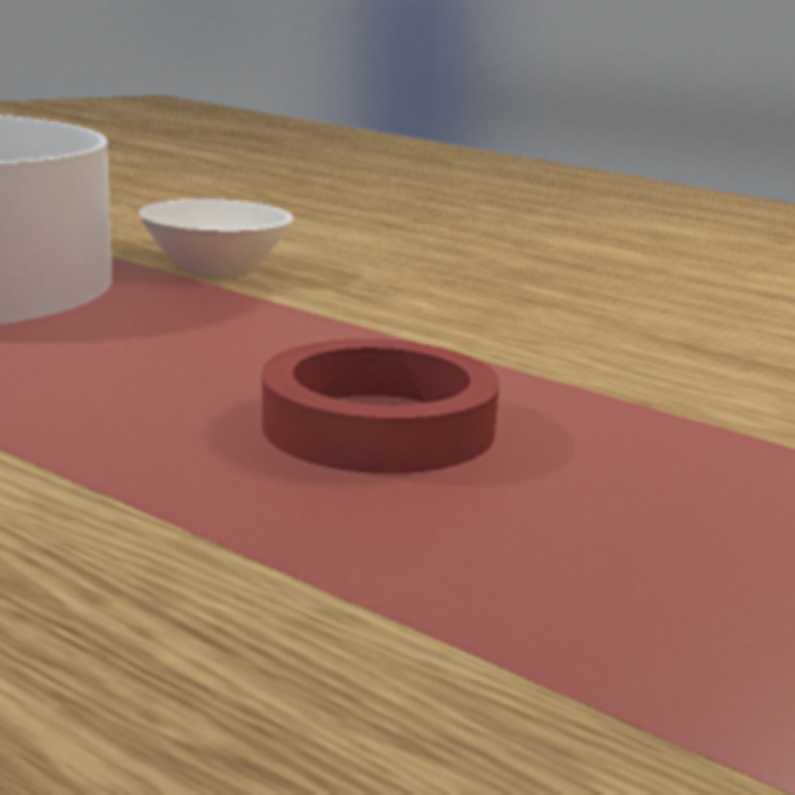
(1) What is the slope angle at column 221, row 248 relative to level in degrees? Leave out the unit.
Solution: 56
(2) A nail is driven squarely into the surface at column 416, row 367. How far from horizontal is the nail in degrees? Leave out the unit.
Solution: 0
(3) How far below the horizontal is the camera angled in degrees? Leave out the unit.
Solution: 20
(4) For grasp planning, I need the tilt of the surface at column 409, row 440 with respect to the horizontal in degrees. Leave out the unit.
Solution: 90
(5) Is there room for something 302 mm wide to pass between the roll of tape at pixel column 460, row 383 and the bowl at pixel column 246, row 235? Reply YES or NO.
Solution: NO.
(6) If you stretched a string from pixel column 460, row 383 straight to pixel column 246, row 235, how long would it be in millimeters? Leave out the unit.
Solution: 236
